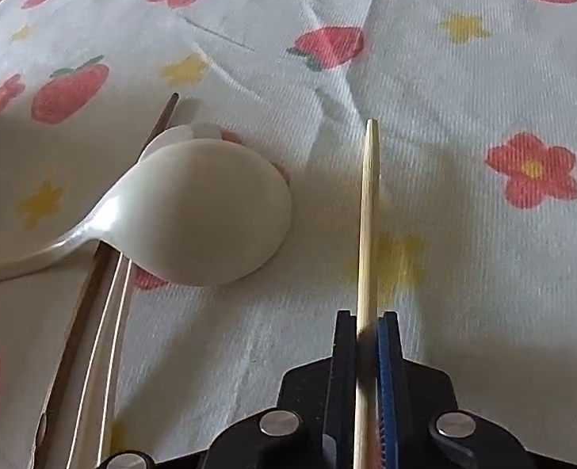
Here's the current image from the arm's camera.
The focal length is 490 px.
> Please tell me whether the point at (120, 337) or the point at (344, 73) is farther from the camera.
The point at (344, 73)
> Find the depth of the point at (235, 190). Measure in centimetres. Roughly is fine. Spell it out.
Fifteen centimetres
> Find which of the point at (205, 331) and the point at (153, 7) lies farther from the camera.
The point at (153, 7)
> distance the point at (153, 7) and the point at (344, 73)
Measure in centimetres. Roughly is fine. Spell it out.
Fifteen centimetres
